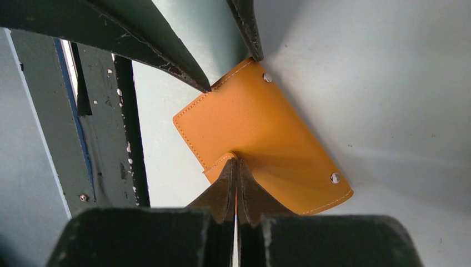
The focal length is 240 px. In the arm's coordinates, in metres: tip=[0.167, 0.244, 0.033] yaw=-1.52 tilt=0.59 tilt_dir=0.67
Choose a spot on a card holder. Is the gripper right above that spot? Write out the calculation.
Card holder: pixel (241, 122)
Spot straight below the gripper: (247, 144)
Offset right in the image ≈ 0.000 m
Offset up in the image ≈ 0.022 m
Image right, in the arm's axes = (cos(yaw), sin(yaw)) = (cos(-1.52), sin(-1.52)) = (0.051, -0.999)
Image up, in the arm's axes = (-sin(yaw), cos(yaw)) = (0.999, 0.051)
Move = offset right × image right + offset up × image up = 0.000 × (0.051, -0.999) + 0.022 × (0.999, 0.051) = (0.022, 0.001) m
Goal = tip + move = (0.167, 0.244) + (0.022, 0.001) = (0.189, 0.245) m
Distance to move = √(0.022² + 0.001²) = 0.022 m
Lined up (within 0.02 m)? 0.022 ≥ 0.02, so no
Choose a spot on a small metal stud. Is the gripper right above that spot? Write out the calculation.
Small metal stud: pixel (336, 177)
Spot straight below the gripper: (247, 144)
Offset right in the image ≈ 0.060 m
Offset up in the image ≈ -0.007 m
Image right, in the arm's axes = (cos(yaw), sin(yaw)) = (cos(-1.52), sin(-1.52)) = (0.051, -0.999)
Image up, in the arm's axes = (-sin(yaw), cos(yaw)) = (0.999, 0.051)
Move = offset right × image right + offset up × image up = 0.060 × (0.051, -0.999) + (-0.007) × (0.999, 0.051) = (-0.004, -0.060) m
Goal = tip + move = (0.167, 0.244) + (-0.004, -0.060) = (0.163, 0.184) m
Distance to move = √((-0.004)² + (-0.060)²) = 0.060 m
Lined up (within 0.02 m)? 0.060 ≥ 0.02, so no
